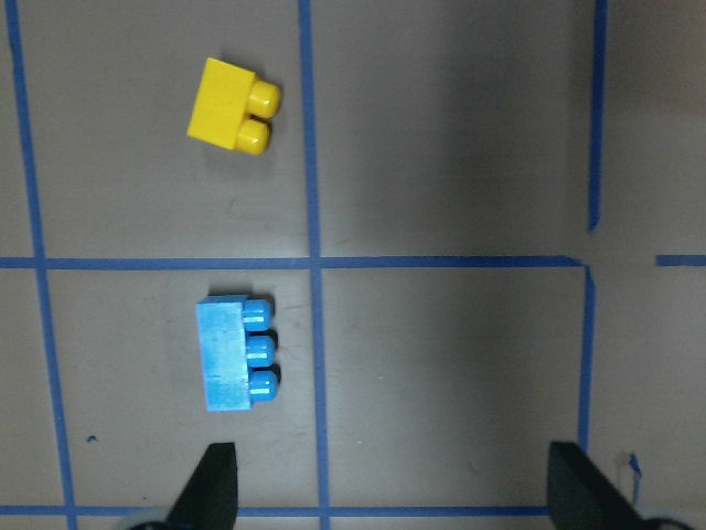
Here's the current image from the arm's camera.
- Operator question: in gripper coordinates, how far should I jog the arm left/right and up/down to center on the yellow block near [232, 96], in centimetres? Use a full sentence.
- The sideways and vertical offset from the gripper's axis to the yellow block near [232, 96] is 11.0 centimetres to the left and 16.1 centimetres up.
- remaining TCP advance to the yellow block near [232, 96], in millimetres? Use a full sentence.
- The yellow block near [232, 96] lies ahead of the gripper tips, along the gripper axis, by 253 millimetres.
